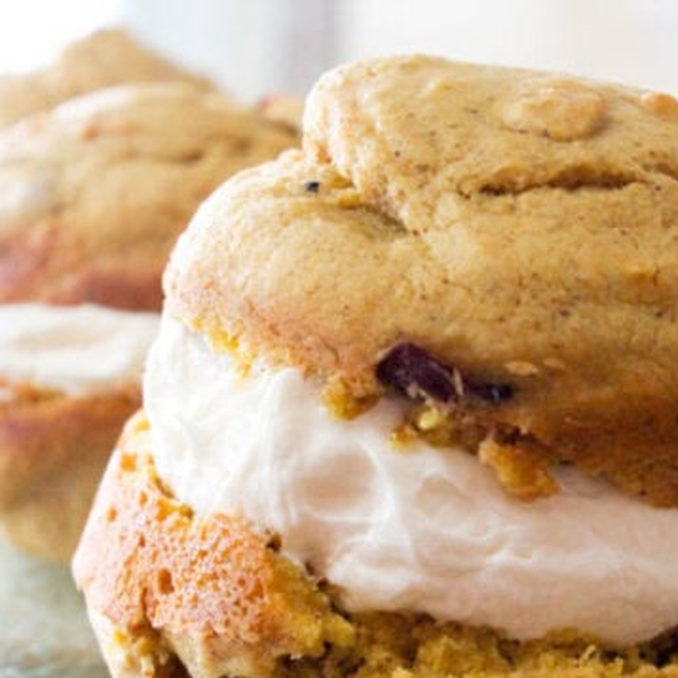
depth from camera for the white cream filling at x=464, y=519
Measure in m. Number only.
=> 0.247
Pixel x=508, y=591 is how far from pixel x=361, y=582? Measure in m. Number only.
=> 0.013
Distance of the top cookie at x=547, y=280 from the lens? Measure in m. Number only.
=> 0.243
Please report the distance between the lens and the chocolate chip at x=433, y=376. Measure in m. Number only.
=> 0.243
